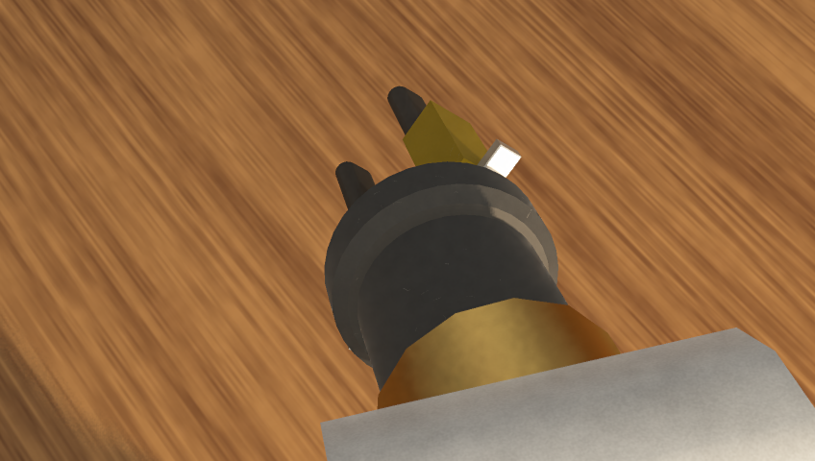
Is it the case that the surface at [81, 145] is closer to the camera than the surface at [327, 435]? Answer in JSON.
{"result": false}
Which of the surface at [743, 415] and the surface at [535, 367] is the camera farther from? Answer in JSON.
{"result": "surface at [535, 367]"}
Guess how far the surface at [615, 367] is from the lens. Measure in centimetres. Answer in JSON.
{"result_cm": 30.0}
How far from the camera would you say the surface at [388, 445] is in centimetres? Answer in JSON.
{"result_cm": 27.9}
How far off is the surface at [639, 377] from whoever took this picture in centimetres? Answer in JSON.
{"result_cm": 28.9}
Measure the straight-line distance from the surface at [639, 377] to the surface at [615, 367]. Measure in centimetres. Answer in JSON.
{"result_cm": 1.2}
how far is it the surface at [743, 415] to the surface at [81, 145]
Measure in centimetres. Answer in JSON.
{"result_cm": 65.0}
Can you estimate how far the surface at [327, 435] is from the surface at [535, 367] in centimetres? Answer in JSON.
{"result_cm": 6.2}
